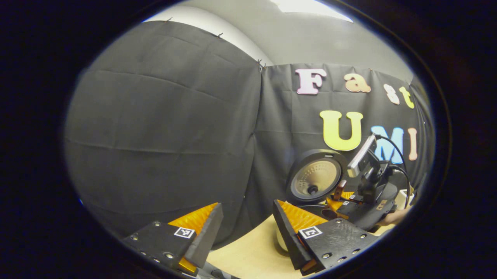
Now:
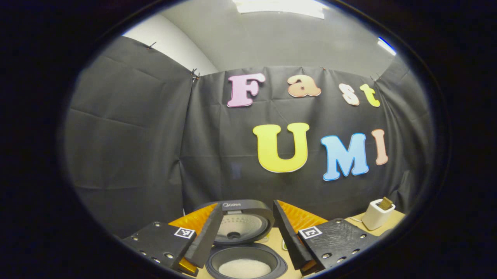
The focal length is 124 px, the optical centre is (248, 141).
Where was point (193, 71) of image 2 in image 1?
[259, 61]
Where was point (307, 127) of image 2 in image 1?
[361, 116]
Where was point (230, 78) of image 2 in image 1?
[296, 70]
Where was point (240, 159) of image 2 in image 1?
[308, 136]
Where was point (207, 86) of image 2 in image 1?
[277, 75]
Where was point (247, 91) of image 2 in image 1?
[313, 83]
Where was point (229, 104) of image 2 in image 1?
[298, 92]
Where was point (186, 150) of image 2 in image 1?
[261, 126]
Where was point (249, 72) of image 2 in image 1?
[311, 67]
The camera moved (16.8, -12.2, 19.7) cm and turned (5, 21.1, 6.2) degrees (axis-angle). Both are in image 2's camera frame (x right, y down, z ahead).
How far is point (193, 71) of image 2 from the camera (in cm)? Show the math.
Same point in image 1: (259, 61)
Lens distortion: too large to triangulate
Depth by eye ≈ 111.9 cm
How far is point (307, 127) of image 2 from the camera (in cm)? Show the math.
Same point in image 1: (361, 116)
Lens distortion: too large to triangulate
Depth by eye ≈ 71.8 cm
